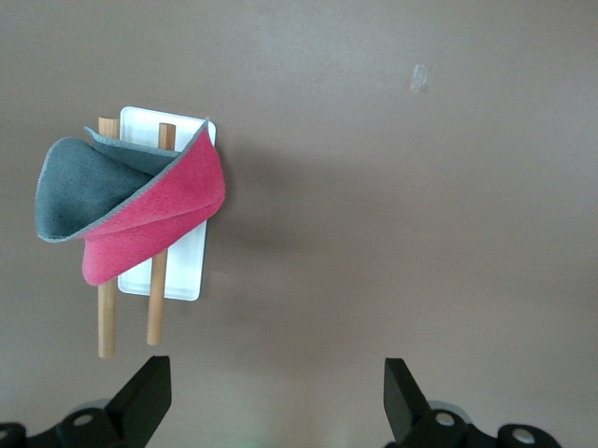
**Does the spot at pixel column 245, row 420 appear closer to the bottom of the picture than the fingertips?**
yes

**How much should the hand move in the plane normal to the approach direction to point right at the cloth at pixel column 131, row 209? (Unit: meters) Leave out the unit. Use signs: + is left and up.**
0.136, 0.065

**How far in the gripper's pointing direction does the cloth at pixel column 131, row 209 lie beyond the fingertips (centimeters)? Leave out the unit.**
14.9

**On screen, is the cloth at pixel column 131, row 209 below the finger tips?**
no

